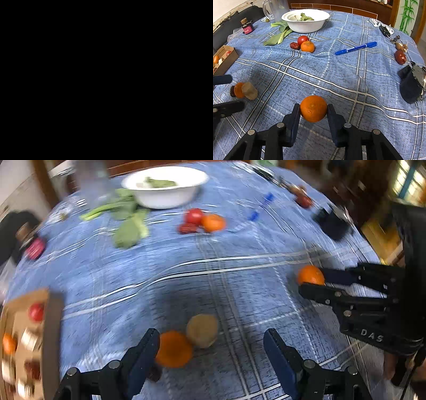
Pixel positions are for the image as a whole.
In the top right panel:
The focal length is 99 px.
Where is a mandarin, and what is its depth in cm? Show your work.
Position in the image: (314, 111)
Edge pixels: (300, 109), (327, 108)
Size in pixels = √((327 − 300)² + (109 − 108)²) = 27 px
Real size ≈ 3.1 cm
Depth = focal length × real size ÷ size in pixels = 99 × 3.1 ÷ 27 = 11.4 cm
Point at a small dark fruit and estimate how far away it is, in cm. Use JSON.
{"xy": [232, 91], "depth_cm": 16.9}
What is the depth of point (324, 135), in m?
0.122
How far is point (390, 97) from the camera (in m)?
0.133
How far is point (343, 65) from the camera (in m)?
0.176
